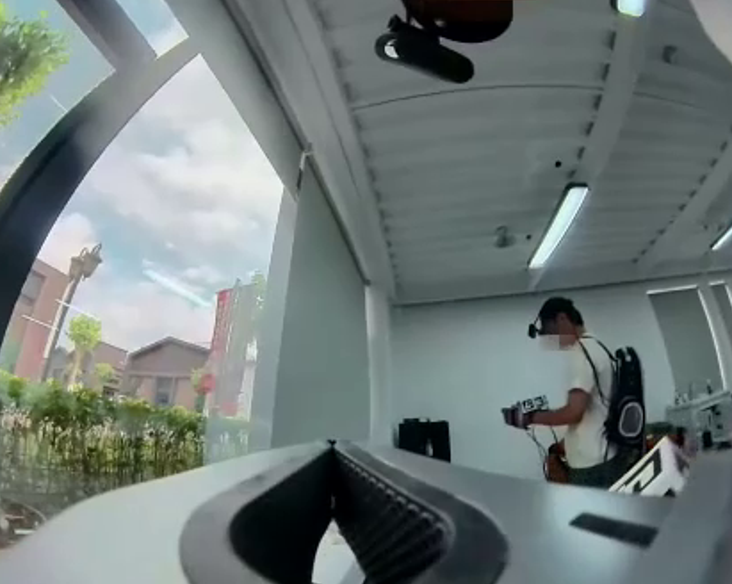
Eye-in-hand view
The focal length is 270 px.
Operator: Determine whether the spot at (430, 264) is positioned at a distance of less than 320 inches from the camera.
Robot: Yep.
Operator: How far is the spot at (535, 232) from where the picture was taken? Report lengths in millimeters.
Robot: 2789 millimeters.
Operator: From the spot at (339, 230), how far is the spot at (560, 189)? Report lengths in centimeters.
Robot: 209.4 centimeters.
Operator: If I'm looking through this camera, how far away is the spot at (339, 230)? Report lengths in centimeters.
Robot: 216.6 centimeters.
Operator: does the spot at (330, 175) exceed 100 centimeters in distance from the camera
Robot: Yep.
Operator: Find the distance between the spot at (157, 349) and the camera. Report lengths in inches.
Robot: 19.9 inches.
